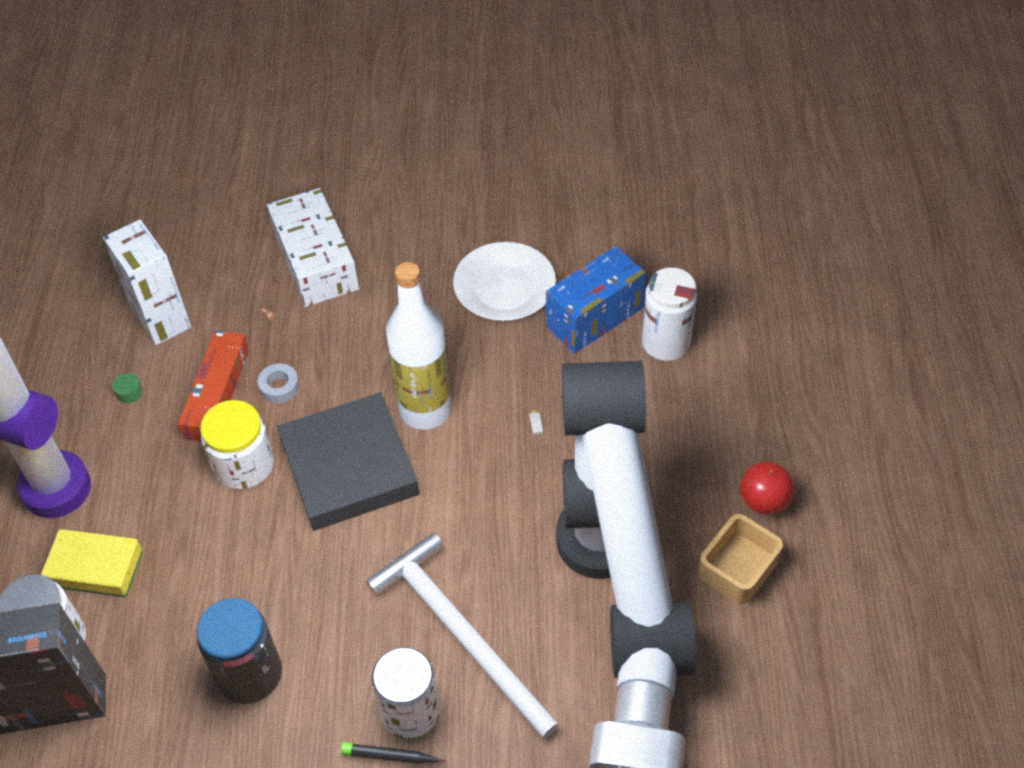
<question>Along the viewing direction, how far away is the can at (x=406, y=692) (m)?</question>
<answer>about 1.58 meters</answer>
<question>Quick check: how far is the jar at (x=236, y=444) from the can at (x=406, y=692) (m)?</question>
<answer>about 0.43 meters</answer>
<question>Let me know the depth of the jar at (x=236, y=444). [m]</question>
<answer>about 1.80 meters</answer>
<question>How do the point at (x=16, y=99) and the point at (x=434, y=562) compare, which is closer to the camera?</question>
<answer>the point at (x=434, y=562)</answer>
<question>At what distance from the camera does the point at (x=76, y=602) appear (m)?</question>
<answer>about 1.78 meters</answer>
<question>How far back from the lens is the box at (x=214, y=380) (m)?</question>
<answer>about 1.94 meters</answer>
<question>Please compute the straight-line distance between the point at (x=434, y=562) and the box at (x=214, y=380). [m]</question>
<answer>about 0.43 meters</answer>
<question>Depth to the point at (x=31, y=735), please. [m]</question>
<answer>about 1.67 meters</answer>
